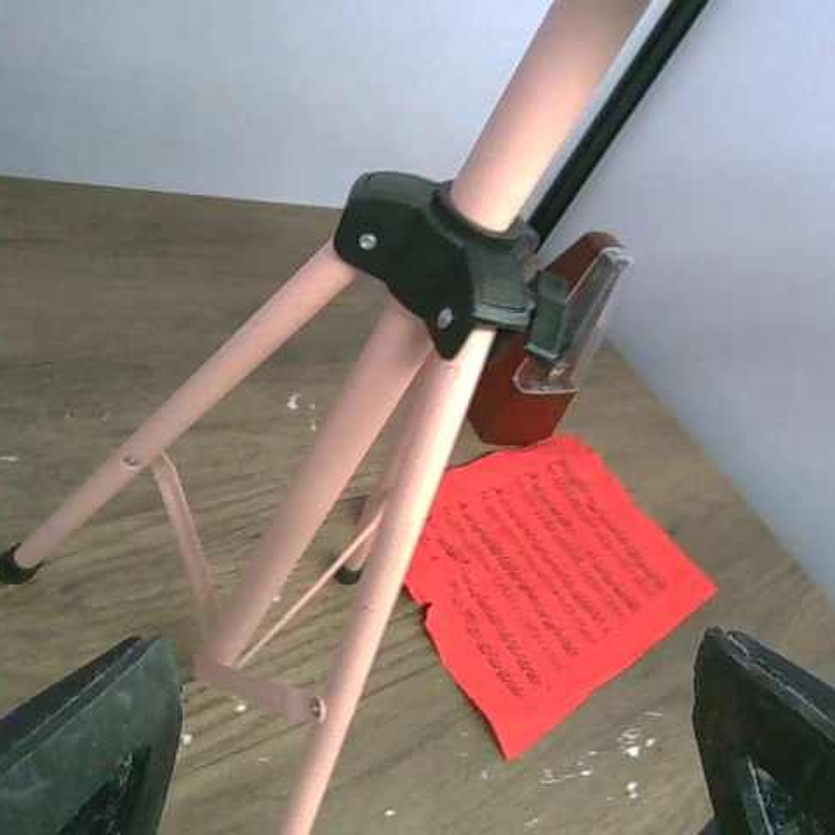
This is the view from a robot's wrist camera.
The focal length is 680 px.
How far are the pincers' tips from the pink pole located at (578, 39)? My estimate: 0.139 metres.
